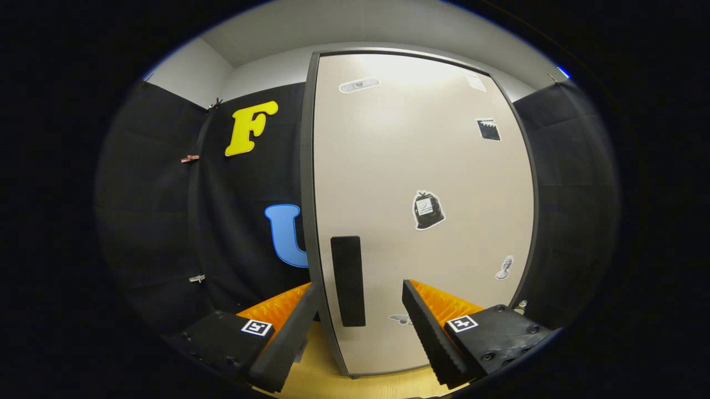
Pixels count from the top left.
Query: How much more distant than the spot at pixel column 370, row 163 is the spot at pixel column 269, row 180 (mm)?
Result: The difference in camera distance, the spot at pixel column 269, row 180 minus the spot at pixel column 370, row 163, is 429 millimetres.
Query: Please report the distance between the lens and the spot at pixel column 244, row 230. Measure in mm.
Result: Measured from the camera, the spot at pixel column 244, row 230 is 638 millimetres away.
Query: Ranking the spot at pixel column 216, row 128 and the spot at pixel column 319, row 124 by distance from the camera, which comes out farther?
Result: As for the spot at pixel column 216, row 128 and the spot at pixel column 319, row 124, the farther away is the spot at pixel column 216, row 128.
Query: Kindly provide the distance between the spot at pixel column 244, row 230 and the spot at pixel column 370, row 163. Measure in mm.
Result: The direct distance between the spot at pixel column 244, row 230 and the spot at pixel column 370, row 163 works out to 662 millimetres.
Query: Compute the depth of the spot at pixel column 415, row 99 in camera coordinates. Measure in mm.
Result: Looking through the camera, the spot at pixel column 415, row 99 is about 224 millimetres away.
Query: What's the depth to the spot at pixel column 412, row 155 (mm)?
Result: The estimated depth of the spot at pixel column 412, row 155 from the camera is 225 millimetres.
